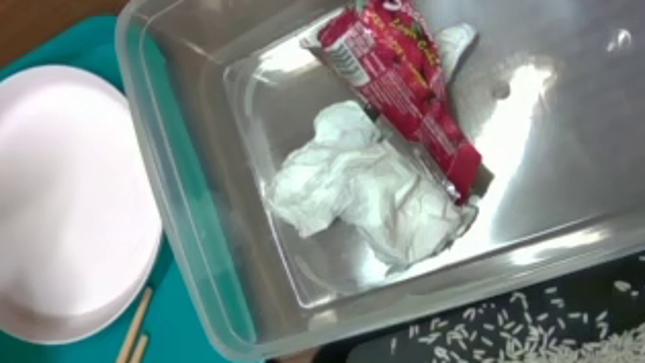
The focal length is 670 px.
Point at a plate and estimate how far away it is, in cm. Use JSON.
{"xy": [46, 199], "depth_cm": 46.9}
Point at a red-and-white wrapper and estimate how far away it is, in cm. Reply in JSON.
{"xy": [377, 42], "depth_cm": 36.0}
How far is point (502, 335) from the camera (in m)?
0.355
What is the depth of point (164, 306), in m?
0.435
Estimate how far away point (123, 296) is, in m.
0.440
